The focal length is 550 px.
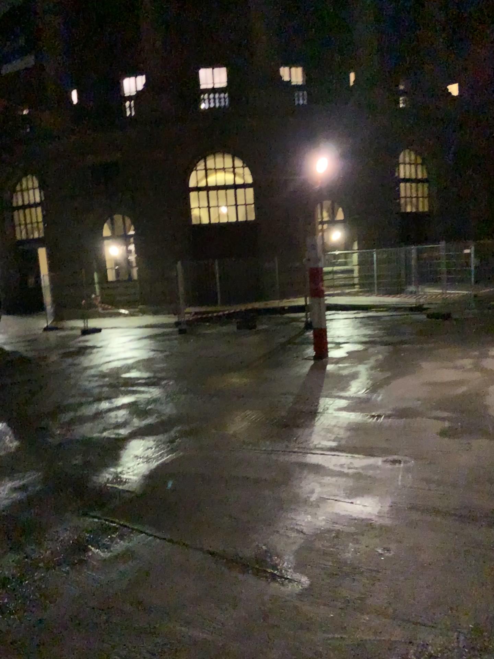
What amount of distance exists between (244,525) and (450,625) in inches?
49.3

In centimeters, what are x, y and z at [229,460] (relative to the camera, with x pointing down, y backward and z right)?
(106, -422, -13)

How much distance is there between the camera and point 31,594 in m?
2.52

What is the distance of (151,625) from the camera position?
2256 mm

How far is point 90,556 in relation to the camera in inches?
112

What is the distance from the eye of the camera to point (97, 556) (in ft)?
9.31

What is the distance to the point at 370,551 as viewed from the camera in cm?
274

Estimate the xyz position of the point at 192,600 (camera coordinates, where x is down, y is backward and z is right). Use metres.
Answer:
(1.22, -2.42, -0.23)

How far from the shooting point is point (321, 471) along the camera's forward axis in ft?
12.8

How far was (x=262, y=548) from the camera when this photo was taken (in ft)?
9.28

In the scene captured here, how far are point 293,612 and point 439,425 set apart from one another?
2.88 metres

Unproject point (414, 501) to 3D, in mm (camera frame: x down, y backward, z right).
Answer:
(1080, -3299, 1012)

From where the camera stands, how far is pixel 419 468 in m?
3.82

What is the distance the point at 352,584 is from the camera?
2.46 m
